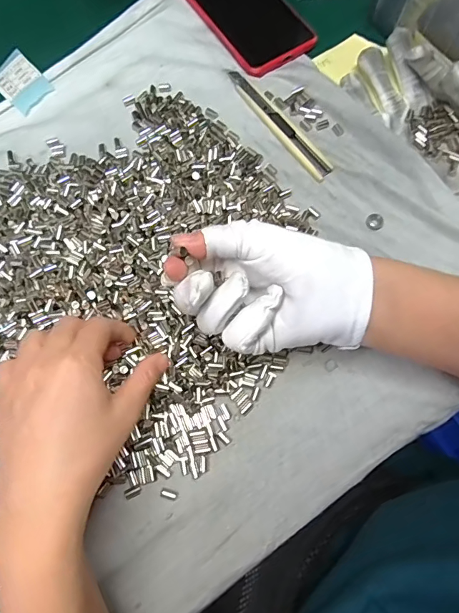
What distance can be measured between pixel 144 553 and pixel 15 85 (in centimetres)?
40.3

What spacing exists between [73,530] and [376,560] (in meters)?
0.165

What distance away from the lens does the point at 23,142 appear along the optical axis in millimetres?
363

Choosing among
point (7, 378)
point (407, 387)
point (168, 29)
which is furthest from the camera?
point (168, 29)

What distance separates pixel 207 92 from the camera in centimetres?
38.2

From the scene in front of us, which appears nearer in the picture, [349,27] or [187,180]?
[187,180]

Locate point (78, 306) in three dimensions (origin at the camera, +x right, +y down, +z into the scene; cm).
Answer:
(-11.5, 0.0, 31.2)

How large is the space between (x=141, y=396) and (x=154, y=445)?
4.7 cm

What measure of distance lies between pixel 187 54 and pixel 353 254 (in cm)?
27.5

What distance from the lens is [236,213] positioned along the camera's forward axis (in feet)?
1.096

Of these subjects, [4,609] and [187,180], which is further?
[187,180]

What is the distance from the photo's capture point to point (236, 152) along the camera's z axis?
1.187 ft

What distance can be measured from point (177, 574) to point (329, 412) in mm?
149

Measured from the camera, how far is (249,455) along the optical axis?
0.295 metres

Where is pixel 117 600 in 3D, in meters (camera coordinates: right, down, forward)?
(-0.072, 0.189, 0.265)

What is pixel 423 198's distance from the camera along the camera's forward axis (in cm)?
34.6

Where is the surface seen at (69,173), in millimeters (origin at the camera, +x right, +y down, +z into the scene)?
(-136, -113, 349)

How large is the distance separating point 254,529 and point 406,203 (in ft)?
0.905

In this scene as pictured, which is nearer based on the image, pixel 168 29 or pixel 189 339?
pixel 189 339

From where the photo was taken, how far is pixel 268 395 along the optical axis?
305 mm

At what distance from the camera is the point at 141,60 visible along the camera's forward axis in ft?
1.278

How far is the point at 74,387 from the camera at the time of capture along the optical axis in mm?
229

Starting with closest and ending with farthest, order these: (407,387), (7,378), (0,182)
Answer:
(7,378), (407,387), (0,182)
